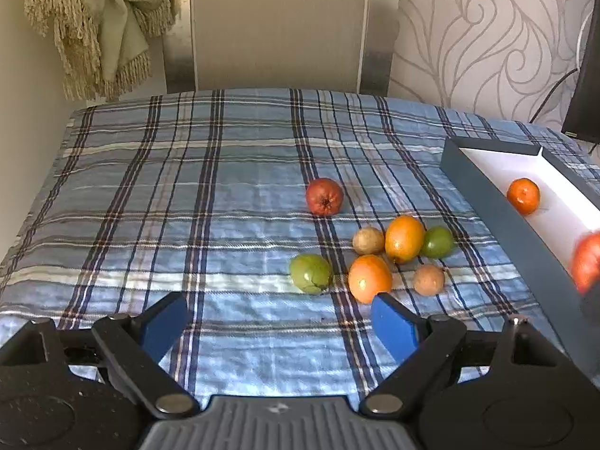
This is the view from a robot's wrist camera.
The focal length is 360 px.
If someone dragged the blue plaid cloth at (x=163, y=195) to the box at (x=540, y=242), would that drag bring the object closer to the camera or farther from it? Closer.
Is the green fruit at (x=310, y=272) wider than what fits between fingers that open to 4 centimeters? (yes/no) No.
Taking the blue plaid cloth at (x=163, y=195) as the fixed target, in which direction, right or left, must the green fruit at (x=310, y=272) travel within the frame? Left.
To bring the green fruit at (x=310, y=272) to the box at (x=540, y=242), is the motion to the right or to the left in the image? Right.
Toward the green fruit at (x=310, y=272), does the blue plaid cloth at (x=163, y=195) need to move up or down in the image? Down.
